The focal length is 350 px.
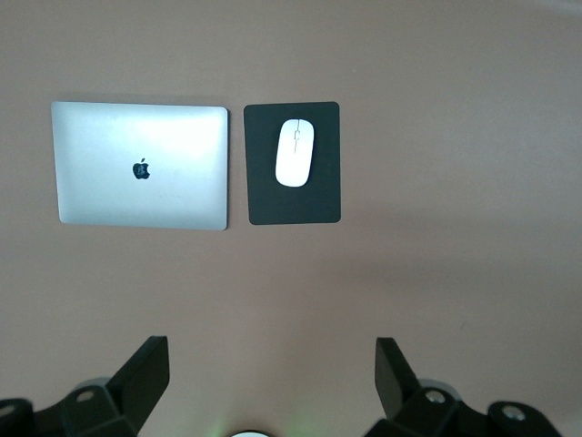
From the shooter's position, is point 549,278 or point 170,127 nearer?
point 170,127

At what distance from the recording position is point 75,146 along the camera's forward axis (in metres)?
0.608

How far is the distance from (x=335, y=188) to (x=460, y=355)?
1.330 ft

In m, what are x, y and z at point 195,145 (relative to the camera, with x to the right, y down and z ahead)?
(-0.169, -0.132, 0.604)

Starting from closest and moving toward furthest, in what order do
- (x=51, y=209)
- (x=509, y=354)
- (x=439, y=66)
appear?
(x=439, y=66)
(x=51, y=209)
(x=509, y=354)

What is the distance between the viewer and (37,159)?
24.34 inches

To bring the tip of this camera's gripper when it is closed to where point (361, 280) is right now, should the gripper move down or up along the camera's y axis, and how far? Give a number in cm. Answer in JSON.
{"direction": "down", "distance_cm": 4.6}

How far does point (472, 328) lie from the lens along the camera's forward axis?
2.183 feet

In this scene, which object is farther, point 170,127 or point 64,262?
point 64,262

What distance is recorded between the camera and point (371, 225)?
2.079ft

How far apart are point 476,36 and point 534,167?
0.803 ft

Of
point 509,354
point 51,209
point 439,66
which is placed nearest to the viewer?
point 439,66

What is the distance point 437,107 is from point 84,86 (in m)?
0.605

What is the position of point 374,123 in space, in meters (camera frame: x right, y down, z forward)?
(0.138, -0.170, 0.604)

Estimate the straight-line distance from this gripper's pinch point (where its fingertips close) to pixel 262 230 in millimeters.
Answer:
477

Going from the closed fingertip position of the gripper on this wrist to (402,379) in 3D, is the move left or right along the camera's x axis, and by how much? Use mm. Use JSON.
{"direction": "right", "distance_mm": 47}

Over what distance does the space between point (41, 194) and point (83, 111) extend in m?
0.171

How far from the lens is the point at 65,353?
681 millimetres

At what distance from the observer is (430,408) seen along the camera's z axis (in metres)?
0.100

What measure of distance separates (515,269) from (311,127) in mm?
455

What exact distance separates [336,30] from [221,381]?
67.2cm

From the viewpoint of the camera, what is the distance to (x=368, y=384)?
0.687 metres

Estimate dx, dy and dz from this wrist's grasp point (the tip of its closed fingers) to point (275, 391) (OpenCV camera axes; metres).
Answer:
(-0.027, 0.272, 0.527)

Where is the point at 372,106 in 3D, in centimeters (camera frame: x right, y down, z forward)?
(13.4, -19.6, 59.9)

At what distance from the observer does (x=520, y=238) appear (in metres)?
0.636

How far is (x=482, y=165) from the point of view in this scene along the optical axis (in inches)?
24.17
